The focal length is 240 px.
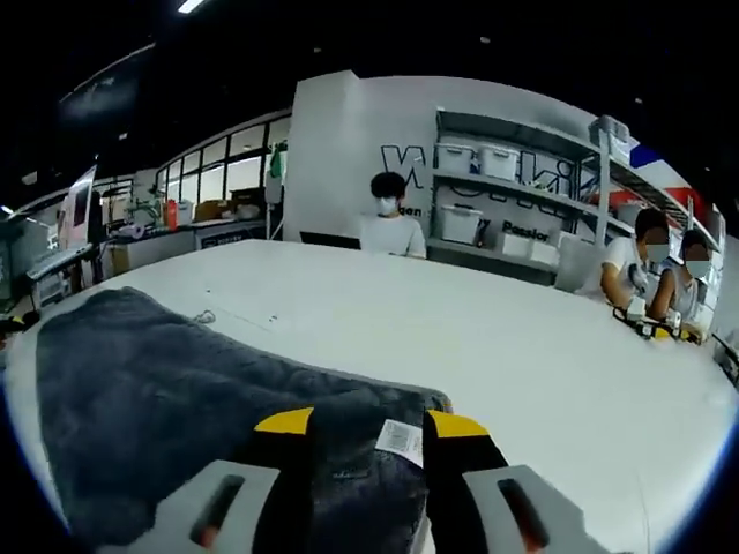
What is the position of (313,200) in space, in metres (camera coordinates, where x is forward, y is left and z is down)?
(2.492, 0.645, -1.059)

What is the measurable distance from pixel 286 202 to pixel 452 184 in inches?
71.93

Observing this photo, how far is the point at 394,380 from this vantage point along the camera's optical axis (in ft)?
0.803

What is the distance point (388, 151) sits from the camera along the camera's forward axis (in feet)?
7.041

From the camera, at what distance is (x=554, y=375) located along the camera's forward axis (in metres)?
0.244

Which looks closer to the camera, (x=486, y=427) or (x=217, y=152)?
(x=486, y=427)

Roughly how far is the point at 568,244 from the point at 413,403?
6.340 feet

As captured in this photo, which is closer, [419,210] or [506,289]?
[506,289]

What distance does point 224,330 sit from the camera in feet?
0.987

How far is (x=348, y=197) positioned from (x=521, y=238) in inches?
67.77

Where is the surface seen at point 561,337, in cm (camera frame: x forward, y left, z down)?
(34.3, -34.9, 7.7)

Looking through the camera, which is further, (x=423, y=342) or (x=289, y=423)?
(x=423, y=342)

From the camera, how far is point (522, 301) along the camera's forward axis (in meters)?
0.512

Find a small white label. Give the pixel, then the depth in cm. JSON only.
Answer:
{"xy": [400, 439], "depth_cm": 14.7}

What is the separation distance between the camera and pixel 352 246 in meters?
1.040

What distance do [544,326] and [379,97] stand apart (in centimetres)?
270.5

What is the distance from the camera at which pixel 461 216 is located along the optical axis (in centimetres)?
173.6

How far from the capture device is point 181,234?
1.585 meters
